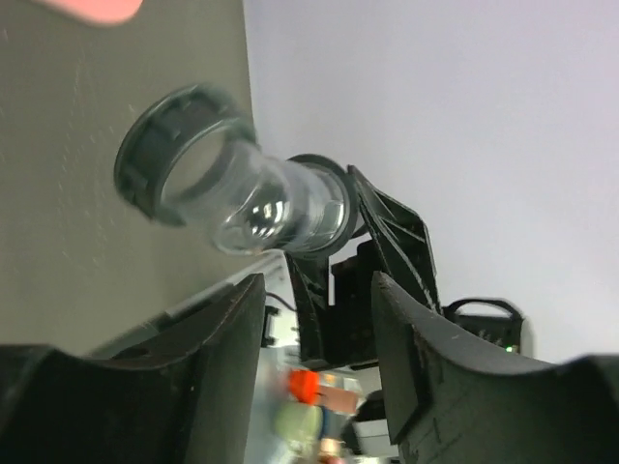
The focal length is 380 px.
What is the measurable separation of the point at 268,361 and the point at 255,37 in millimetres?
744

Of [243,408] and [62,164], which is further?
[62,164]

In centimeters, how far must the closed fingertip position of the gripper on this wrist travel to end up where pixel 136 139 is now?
9.4

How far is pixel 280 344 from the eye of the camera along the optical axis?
60.7cm

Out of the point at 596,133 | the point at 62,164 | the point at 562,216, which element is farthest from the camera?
the point at 562,216

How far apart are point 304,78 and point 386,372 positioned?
2.601ft

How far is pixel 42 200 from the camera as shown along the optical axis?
0.42 metres

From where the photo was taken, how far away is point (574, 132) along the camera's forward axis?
2.136 ft

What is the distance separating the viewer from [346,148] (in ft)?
2.64

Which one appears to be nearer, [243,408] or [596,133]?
[243,408]

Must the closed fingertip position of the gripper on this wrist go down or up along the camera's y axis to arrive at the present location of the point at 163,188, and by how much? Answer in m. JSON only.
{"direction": "up", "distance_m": 0.038}

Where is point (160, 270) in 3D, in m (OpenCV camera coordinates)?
(-0.243, 0.059, 0.593)

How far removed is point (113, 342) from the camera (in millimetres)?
517

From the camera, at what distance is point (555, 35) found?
63.4cm

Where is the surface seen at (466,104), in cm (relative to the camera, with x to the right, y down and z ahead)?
(28.6, -24.0, 70.5)

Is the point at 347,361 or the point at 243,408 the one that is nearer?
the point at 243,408

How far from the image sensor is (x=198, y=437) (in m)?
0.07

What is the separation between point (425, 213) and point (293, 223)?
625 mm

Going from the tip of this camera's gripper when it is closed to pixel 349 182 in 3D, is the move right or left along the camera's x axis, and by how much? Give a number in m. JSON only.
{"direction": "right", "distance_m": 0.022}

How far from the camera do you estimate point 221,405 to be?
0.09m

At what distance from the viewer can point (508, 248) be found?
0.73 metres

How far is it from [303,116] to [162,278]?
0.46 meters

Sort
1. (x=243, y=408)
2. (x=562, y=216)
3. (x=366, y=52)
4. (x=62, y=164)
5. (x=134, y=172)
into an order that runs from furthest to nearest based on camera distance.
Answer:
1. (x=366, y=52)
2. (x=562, y=216)
3. (x=62, y=164)
4. (x=134, y=172)
5. (x=243, y=408)

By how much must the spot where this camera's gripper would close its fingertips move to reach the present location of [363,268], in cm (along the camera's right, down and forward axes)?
(3.8, 0.9, 15.0)

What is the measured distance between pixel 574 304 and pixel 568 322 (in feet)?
0.13

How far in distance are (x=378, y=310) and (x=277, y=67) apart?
2.655 feet

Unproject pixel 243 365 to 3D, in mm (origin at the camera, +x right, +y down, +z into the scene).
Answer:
(-21, 39, 110)
